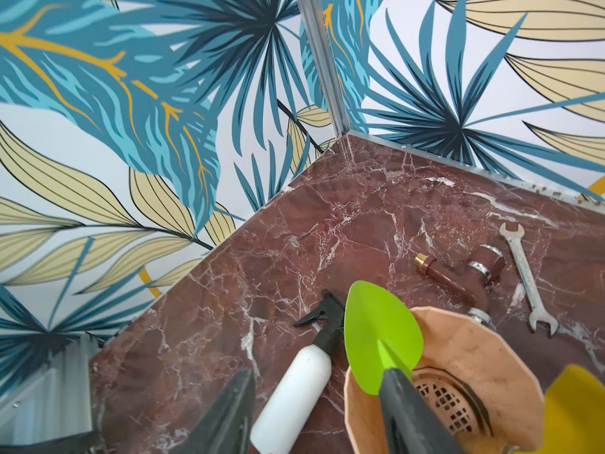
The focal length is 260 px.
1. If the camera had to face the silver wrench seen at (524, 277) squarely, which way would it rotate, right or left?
Right.
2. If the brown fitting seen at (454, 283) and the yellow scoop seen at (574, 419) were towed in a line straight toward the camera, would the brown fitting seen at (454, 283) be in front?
No.
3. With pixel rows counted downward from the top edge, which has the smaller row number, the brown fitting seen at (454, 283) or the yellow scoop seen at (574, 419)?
The brown fitting.
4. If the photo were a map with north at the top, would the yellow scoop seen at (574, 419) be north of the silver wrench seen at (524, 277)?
No.
